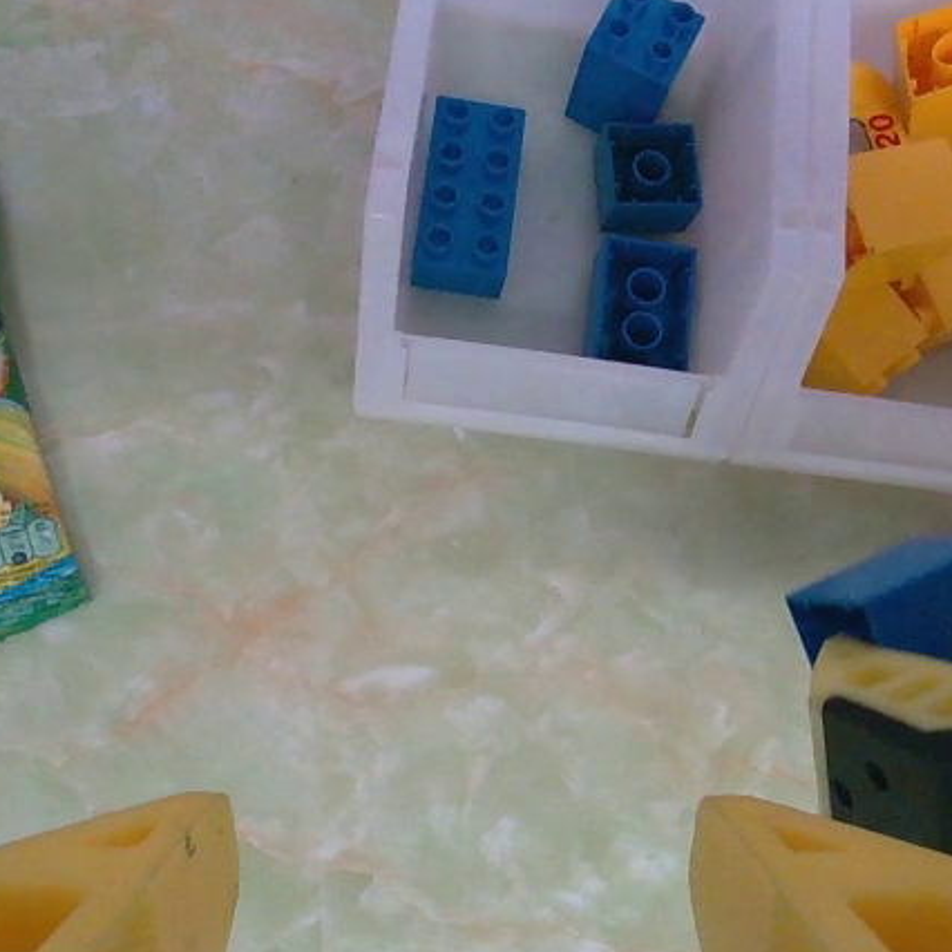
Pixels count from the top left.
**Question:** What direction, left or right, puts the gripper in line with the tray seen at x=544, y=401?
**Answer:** Right.

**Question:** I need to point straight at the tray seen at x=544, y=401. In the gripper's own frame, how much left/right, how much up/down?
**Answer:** 2 cm to the right, 3 cm down.

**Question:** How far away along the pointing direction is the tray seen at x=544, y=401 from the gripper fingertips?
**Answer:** 18 cm.

